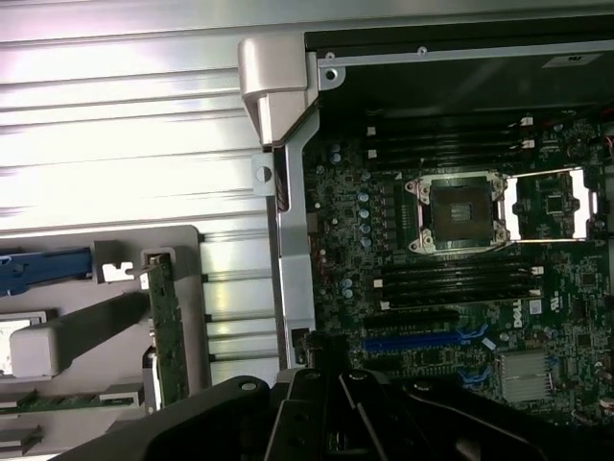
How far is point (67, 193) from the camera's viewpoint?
1.204 feet

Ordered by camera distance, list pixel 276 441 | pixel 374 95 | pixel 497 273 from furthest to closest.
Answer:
pixel 497 273 > pixel 374 95 > pixel 276 441

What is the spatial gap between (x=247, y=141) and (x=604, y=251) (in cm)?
36.1

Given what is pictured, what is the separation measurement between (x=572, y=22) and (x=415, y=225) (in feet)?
0.62

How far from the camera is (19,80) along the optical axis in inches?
14.28

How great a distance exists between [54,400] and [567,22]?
0.49 meters

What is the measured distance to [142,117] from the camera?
1.200 ft

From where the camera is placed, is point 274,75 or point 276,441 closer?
point 276,441

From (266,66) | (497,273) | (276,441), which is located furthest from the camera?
(497,273)

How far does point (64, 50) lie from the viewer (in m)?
0.36

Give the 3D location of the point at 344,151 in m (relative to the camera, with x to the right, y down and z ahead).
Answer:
(0.036, -0.078, 0.350)

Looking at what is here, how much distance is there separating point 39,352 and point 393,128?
1.048 ft

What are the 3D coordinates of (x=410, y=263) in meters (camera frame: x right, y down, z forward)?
(0.097, 0.026, 0.353)

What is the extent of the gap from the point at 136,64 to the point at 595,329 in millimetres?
512

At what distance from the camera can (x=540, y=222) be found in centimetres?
35.7

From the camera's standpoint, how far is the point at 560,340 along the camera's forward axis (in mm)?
359

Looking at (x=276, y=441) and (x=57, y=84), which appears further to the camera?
(x=57, y=84)

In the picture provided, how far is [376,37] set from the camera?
201 millimetres

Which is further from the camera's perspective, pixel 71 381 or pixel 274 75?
pixel 71 381

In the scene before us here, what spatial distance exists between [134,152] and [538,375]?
442mm

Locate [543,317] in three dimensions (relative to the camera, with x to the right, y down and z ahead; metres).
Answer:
(0.228, 0.079, 0.359)

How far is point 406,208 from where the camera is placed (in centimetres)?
35.3

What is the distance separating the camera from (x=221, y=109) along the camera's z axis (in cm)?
36.6
